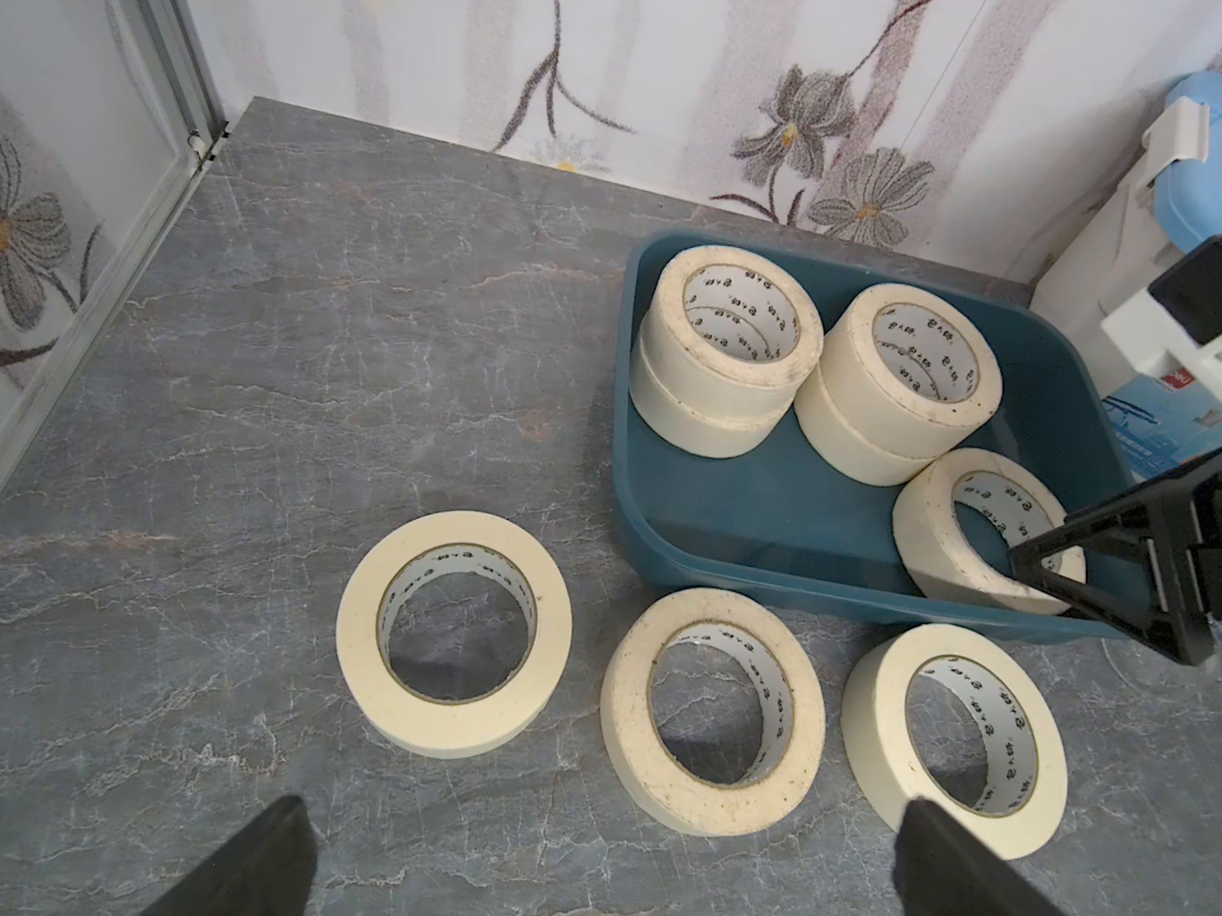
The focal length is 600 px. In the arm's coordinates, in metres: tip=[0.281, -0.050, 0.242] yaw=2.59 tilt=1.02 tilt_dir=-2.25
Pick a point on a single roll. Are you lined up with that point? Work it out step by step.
Single roll: at (920, 522)
Spot straight below the gripper: (495, 859)
Gap right in the image ≈ 0.261 m
Gap up in the image ≈ 0.182 m
Image right, in the arm's axes = (cos(yaw), sin(yaw)) = (cos(2.59), sin(2.59)) = (-0.852, 0.524)
Image up, in the arm's axes = (-sin(yaw), cos(yaw)) = (-0.524, -0.852)
Move = gap right × image right + gap up × image up = 0.261 × (-0.852, 0.524) + 0.182 × (-0.524, -0.852) = (-0.318, -0.018) m
New position = tip + move = (0.281, -0.050) + (-0.318, -0.018) = (-0.037, -0.068) m
Length of the move = √((-0.318)² + (-0.018)²) = 0.319 m
Lined up (within 0.02 m)? 0.319 ≥ 0.02, so no
